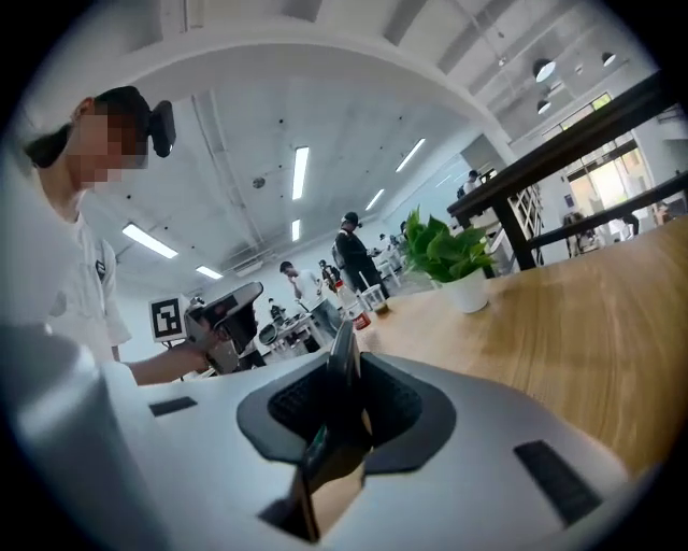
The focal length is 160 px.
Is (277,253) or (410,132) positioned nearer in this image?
(410,132)

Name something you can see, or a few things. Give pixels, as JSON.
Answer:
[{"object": "calculator", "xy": [345, 350]}]

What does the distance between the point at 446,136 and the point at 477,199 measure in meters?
5.16

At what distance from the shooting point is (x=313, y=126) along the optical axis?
2.38 m

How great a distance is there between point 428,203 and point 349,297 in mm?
5837

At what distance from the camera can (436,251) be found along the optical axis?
0.31 m

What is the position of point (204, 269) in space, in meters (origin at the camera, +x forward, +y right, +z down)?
(3.091, -3.301, -0.075)

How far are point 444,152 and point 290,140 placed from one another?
4213mm

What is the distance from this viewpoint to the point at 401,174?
5167 millimetres

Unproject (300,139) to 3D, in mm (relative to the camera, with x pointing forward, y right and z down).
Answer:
(2531, -876, -2543)

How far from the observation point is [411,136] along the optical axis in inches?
150.65

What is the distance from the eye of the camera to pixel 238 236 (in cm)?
396.8

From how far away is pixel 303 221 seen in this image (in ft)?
18.87

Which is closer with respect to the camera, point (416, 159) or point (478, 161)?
point (478, 161)

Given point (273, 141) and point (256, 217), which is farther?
point (256, 217)

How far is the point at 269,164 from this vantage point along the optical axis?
268.5cm

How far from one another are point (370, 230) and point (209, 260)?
228.61 inches

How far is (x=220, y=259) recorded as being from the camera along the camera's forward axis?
433.5cm
